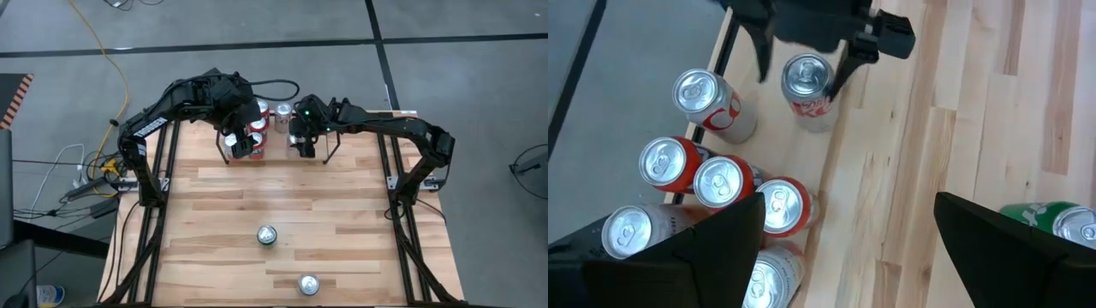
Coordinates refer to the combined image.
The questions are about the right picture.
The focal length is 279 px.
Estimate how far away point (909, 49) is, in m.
0.248
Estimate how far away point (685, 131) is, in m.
1.381
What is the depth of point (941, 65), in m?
0.479
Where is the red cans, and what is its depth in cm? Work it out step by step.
Location: (723, 185)
Edges: (694, 192), (750, 168)
Size in pixels = √((750 - 694)² + (192 - 168)²) = 61 px
Real size ≈ 6.3 cm
Distance from the camera = focal length × real size / size in pixels = 279 × 6.3 / 61 = 28.8 cm
